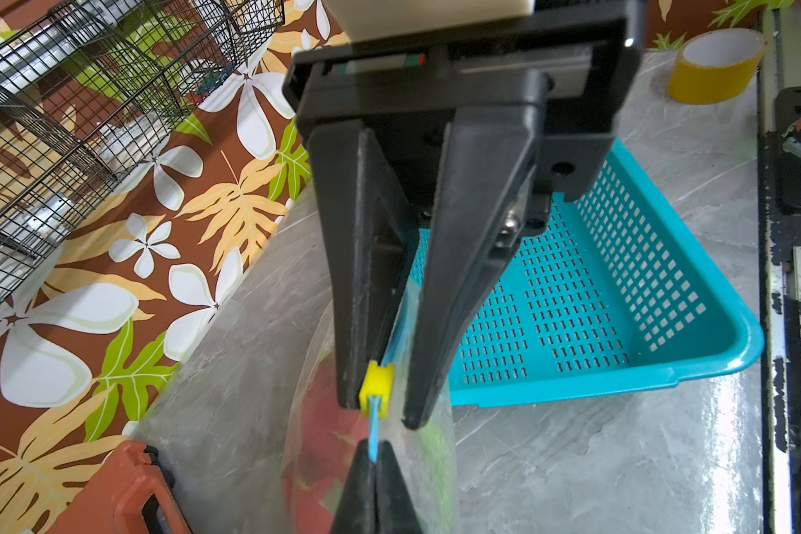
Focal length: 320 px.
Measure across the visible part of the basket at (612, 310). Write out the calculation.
Real size ≈ 22.6 cm
Edges: (483, 407), (697, 242)
Size in pixels = √((697 − 483)² + (407 − 242)²) = 270 px
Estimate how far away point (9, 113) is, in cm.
36.8
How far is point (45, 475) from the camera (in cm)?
47.3
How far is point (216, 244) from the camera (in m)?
0.622
